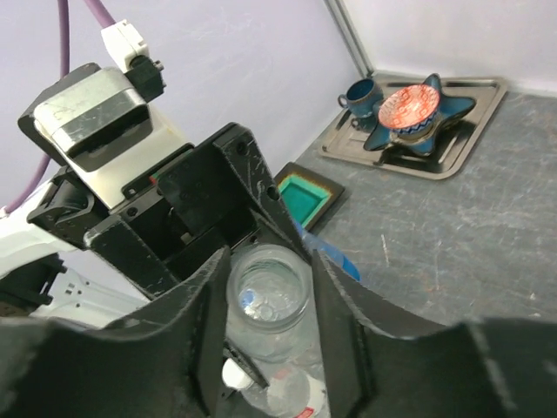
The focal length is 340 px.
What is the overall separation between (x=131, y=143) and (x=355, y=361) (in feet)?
0.526

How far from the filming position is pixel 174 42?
695 millimetres

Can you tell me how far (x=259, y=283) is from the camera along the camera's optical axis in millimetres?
174

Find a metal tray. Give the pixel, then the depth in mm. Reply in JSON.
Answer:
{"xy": [470, 122], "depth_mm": 646}

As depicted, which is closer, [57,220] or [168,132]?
[168,132]

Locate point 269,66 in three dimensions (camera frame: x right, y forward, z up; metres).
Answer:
(-0.018, 0.823, 0.347)

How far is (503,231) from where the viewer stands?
50.7cm

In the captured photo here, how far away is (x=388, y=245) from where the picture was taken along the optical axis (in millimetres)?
602

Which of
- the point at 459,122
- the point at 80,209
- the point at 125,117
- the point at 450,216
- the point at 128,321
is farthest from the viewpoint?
the point at 459,122

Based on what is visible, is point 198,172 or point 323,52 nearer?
point 198,172

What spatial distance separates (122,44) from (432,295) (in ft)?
1.684

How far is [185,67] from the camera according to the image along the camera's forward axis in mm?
726

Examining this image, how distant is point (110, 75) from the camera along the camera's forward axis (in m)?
0.152

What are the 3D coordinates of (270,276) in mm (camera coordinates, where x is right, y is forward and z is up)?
(-3, 174, -34)

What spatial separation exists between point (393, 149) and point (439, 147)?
0.090 meters

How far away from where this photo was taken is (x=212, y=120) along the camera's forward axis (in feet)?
2.634

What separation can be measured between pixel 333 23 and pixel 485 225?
2.066ft

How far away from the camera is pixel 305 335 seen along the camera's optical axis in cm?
18.1
